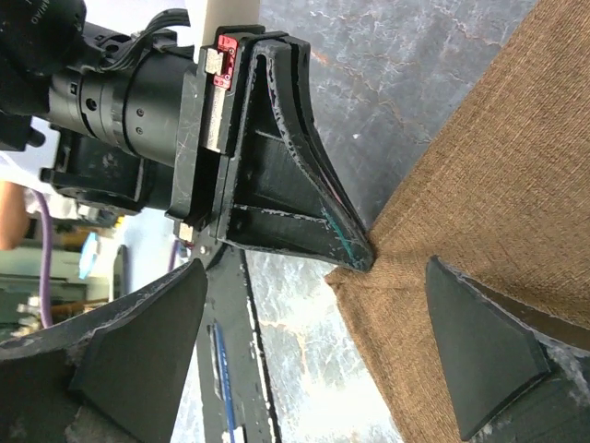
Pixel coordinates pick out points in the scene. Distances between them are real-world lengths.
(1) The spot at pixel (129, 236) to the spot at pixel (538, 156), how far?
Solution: 79.4 cm
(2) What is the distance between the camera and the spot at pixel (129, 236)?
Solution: 81.6 cm
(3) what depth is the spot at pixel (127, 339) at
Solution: 9.0 cm
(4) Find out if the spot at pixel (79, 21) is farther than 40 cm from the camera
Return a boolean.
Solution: false
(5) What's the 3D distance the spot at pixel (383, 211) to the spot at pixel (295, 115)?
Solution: 6.7 cm
